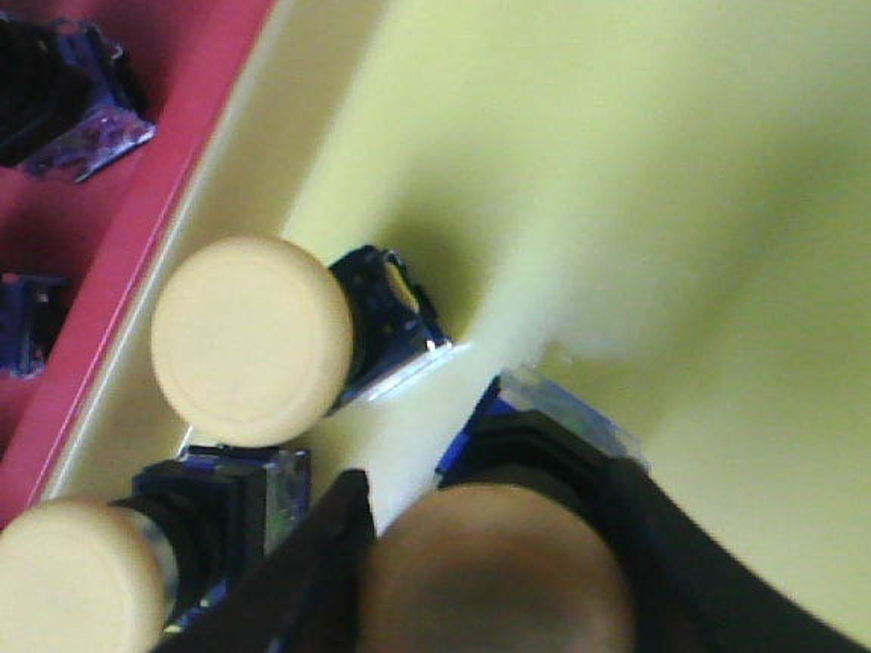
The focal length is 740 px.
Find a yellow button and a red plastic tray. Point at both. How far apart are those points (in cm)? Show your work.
Yellow button: pixel (253, 326), depth: about 13.1 cm
Red plastic tray: pixel (187, 28), depth: about 22.0 cm
Difference in the image plane: about 9.9 cm
Depth difference = 22.0 - 13.1 = 8.9 cm
Total distance = sqrt(difference in the image plane^2 + depth difference^2) = sqrt(9.9^2 + 8.9^2) = 13.3 cm
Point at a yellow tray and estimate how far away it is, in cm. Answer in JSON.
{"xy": [682, 193], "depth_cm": 18.9}
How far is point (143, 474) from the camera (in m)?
0.165
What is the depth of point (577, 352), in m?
0.193
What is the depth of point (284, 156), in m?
0.209
